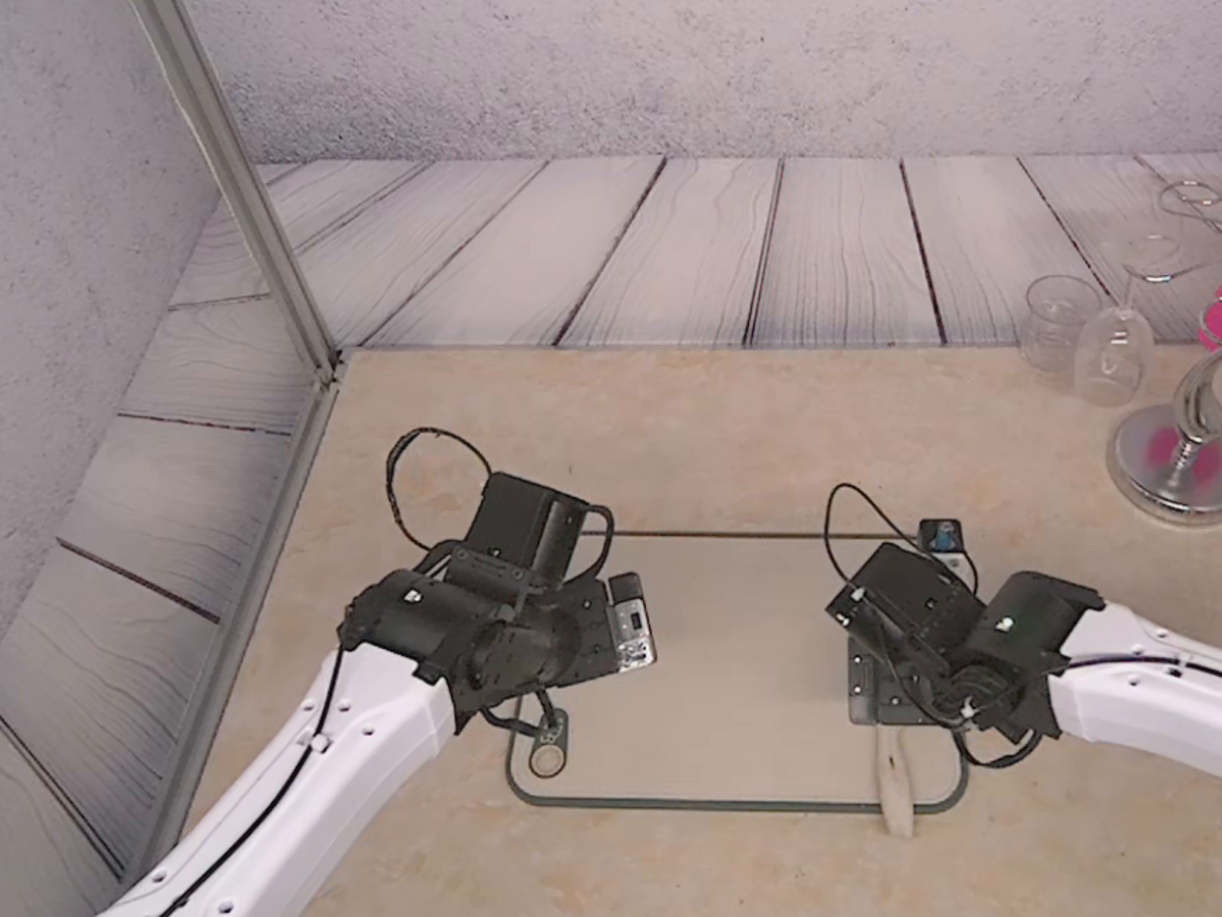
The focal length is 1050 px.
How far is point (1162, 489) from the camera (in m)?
1.136
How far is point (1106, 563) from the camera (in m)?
1.055
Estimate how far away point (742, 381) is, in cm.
122.0
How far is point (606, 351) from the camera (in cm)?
126.7
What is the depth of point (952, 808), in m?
0.886
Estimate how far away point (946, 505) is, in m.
1.095
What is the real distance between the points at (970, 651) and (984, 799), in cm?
37.3
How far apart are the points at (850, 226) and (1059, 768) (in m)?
0.586
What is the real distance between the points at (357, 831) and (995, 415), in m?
0.847
